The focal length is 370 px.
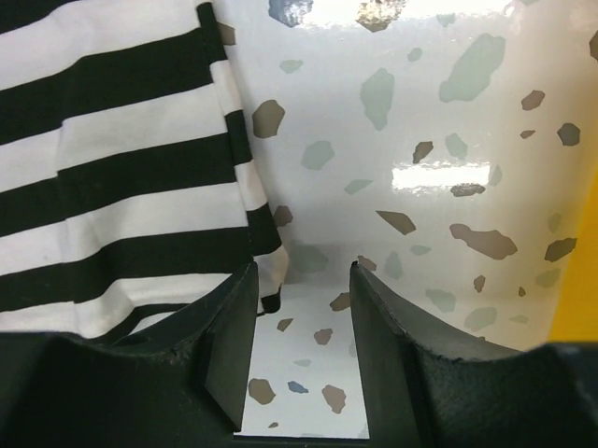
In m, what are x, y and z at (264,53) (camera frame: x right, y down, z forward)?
(-0.016, -0.068, 0.140)

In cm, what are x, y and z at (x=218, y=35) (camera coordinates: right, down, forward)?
(-3.3, -7.4, 13.8)

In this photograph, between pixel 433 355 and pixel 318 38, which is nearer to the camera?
pixel 433 355

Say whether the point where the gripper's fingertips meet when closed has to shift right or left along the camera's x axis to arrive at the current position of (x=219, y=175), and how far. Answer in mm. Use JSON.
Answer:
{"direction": "left", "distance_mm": 36}

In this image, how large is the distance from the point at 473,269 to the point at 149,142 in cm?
15.3

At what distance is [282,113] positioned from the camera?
5.82 inches

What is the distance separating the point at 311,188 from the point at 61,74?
0.113 m

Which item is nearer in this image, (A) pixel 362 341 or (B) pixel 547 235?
(A) pixel 362 341

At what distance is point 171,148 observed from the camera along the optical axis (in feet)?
0.507

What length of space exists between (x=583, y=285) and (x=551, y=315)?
0.027 metres

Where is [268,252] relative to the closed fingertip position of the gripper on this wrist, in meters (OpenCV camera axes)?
(-0.016, -0.008, 0.016)

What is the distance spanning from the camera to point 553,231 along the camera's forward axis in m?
0.156

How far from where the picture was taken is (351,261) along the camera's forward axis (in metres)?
0.170

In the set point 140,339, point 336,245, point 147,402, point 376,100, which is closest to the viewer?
point 147,402

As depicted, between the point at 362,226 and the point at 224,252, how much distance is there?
63 mm

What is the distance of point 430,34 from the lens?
0.437 ft

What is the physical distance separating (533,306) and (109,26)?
21.8 centimetres

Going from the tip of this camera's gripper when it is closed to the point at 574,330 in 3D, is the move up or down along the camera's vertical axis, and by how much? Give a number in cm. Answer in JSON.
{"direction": "down", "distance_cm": 2.5}

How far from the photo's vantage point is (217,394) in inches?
3.24

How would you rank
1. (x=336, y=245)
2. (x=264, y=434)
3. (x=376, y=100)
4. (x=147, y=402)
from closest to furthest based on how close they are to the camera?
(x=147, y=402) < (x=376, y=100) < (x=336, y=245) < (x=264, y=434)

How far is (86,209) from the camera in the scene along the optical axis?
0.517 feet

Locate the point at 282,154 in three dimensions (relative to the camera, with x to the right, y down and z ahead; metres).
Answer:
(-0.010, -0.032, 0.154)

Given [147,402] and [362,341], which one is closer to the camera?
[147,402]

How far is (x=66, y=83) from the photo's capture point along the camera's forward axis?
14.8 cm

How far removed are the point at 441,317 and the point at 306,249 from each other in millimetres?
73

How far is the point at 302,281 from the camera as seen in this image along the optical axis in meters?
0.176

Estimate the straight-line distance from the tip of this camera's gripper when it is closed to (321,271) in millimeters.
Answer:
25
